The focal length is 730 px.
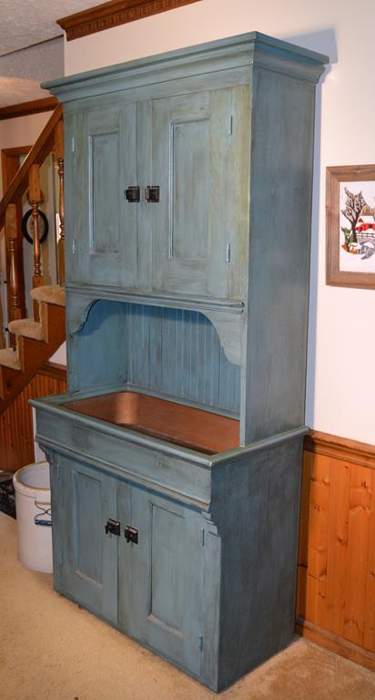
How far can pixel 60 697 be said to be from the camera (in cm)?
253

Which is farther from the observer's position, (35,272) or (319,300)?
(35,272)

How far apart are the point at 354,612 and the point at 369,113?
5.82ft

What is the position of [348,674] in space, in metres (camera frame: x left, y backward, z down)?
(-0.58, -2.64, 1.17)

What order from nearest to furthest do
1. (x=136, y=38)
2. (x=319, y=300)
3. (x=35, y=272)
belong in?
(x=319, y=300) < (x=136, y=38) < (x=35, y=272)

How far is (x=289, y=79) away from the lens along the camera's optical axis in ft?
7.80

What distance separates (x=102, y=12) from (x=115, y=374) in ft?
5.29

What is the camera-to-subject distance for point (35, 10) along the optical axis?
3246mm

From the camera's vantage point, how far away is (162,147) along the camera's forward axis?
2512mm

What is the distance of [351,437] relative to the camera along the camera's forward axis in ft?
8.62

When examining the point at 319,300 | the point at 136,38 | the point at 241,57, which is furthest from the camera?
the point at 136,38

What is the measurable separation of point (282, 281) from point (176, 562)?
1062 mm

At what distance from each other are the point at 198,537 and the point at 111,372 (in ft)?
3.38

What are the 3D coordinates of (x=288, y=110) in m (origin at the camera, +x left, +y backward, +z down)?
(-0.33, -2.39, -0.78)

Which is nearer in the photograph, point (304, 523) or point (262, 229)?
point (262, 229)

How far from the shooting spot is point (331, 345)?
263cm

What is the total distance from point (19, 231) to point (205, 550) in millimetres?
2327

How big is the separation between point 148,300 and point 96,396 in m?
0.73

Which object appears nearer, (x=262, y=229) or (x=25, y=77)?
(x=262, y=229)

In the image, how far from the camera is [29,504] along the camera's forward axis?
335cm

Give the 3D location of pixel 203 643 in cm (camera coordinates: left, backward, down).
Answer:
(-6, -253, 102)

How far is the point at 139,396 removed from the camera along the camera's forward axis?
3295mm

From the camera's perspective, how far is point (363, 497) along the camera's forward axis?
8.56 feet
